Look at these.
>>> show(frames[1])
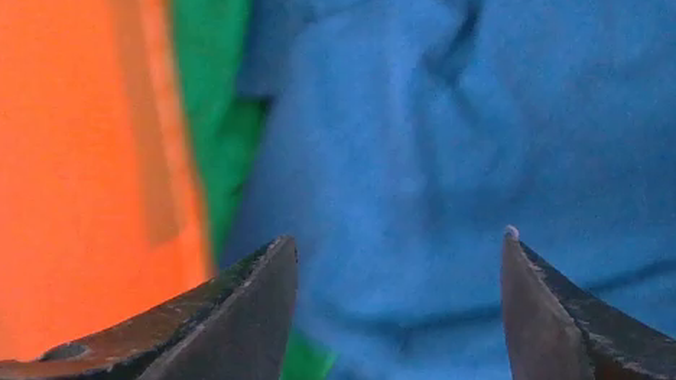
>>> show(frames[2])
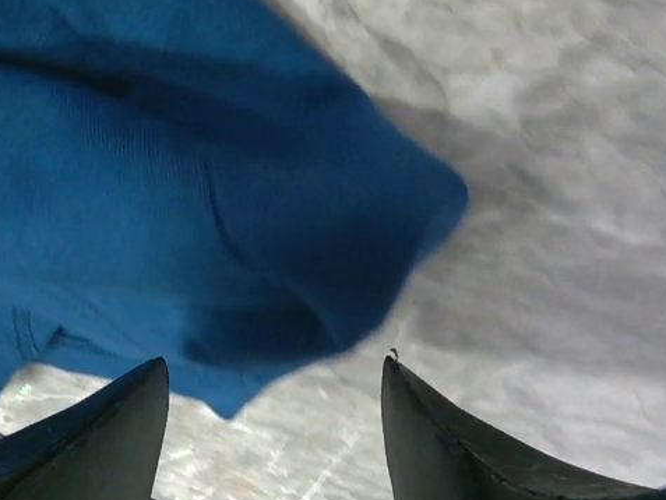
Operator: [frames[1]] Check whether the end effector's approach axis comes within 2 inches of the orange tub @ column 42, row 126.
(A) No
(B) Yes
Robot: (A) No
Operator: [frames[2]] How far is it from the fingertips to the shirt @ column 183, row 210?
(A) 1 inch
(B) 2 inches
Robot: (B) 2 inches
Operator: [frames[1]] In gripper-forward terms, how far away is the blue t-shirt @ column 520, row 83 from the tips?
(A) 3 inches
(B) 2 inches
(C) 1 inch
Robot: (A) 3 inches
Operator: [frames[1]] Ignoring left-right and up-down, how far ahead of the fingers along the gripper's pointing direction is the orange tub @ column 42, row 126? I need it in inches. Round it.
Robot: 1 inch
